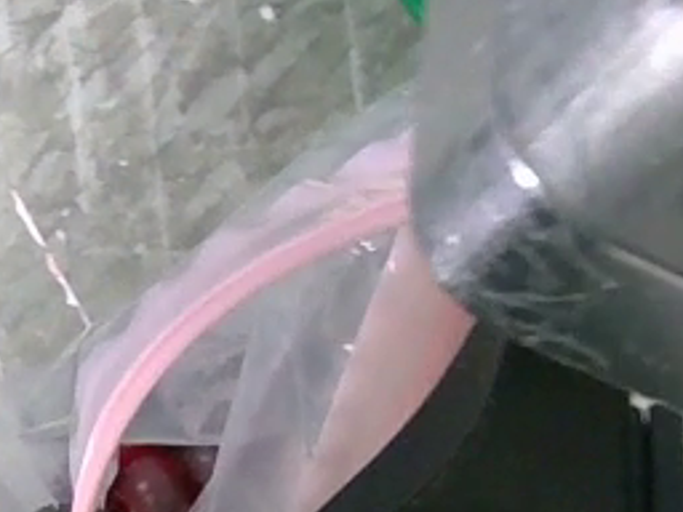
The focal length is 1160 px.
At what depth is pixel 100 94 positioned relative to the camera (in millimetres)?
435

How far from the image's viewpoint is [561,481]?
0.149m

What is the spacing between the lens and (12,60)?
436mm

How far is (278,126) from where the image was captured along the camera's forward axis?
43.3 centimetres

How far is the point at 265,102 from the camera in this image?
1.420 ft

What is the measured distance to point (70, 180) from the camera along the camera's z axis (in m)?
0.436

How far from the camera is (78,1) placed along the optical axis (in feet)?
1.425
